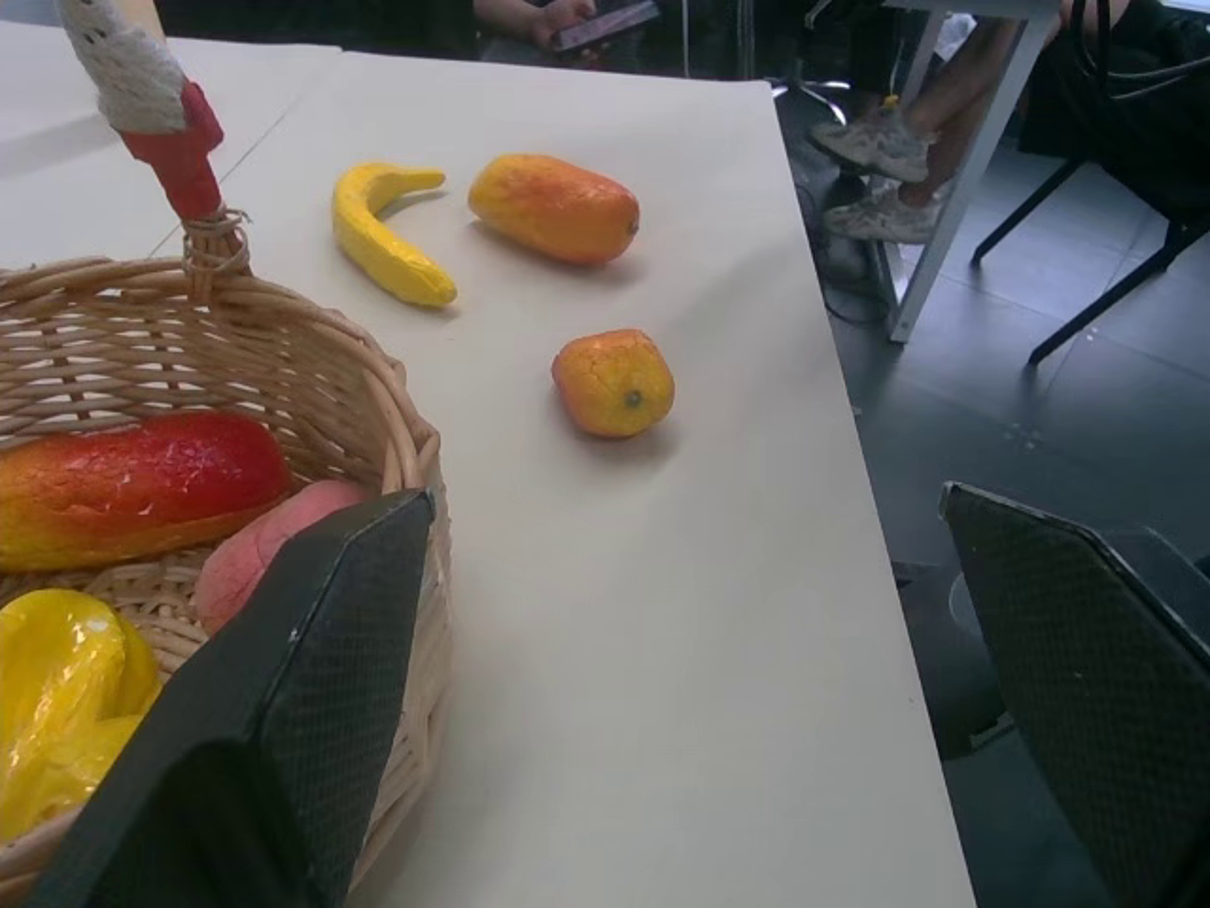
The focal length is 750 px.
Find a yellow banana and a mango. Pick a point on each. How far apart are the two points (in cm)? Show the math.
Yellow banana: at (401, 269), depth ≈ 41.1 cm
Mango: at (560, 209), depth ≈ 43.7 cm
Offset across the image ≈ 9.5 cm
Depth offset = 43.7 - 41.1 = 2.6 cm
Total distance = sqrt(offset across the image^2 + depth offset^2) = sqrt(9.5^2 + 2.6^2) = 9.8 cm
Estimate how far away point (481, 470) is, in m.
0.340
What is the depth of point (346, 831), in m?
0.069
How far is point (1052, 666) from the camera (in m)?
0.079
